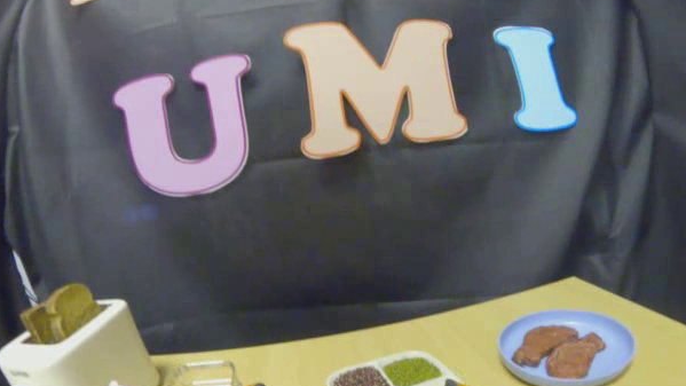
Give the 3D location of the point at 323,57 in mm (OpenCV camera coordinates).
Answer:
(-39, -295, 670)

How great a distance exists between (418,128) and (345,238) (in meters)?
0.274

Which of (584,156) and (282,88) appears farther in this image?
(584,156)

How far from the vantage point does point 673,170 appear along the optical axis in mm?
722

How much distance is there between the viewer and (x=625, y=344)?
1.160ft

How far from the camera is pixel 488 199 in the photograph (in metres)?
0.715

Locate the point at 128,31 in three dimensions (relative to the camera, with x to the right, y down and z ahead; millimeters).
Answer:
(-446, -405, 623)

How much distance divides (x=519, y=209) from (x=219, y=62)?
2.241 ft

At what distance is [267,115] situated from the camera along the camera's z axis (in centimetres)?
65.8

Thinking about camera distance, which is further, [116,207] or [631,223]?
[631,223]

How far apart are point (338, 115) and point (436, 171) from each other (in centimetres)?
22.0

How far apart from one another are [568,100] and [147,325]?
1.093 metres

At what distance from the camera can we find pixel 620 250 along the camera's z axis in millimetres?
788

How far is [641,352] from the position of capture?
1.139 feet

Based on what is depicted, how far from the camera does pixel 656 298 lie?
0.755m

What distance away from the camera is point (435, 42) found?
0.703 m

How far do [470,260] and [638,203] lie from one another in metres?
0.555

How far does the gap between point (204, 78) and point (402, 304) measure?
626 mm

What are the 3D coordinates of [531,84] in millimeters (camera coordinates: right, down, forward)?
(416, -297, 743)

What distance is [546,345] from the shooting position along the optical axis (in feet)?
1.325
